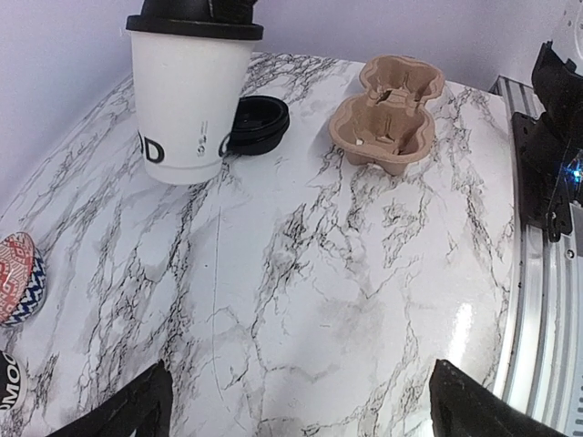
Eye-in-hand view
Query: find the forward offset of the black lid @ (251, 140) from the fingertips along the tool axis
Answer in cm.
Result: 26.6
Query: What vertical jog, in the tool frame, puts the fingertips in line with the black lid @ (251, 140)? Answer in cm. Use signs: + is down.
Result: -3.6
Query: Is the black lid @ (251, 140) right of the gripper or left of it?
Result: left
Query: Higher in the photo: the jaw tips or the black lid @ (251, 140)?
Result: the black lid @ (251, 140)
